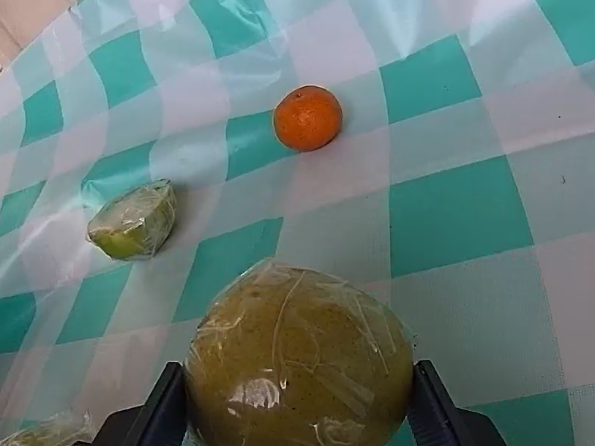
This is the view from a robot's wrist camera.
The actual distance between the yellow-green fruit seen at (296, 364) and the orange seen at (309, 117) is close to 0.177m.
Measured across, the orange comes to 0.040m.
Between the orange and the yellow-green fruit seen at (296, 364), the nearer to the camera turns out to be the yellow-green fruit.
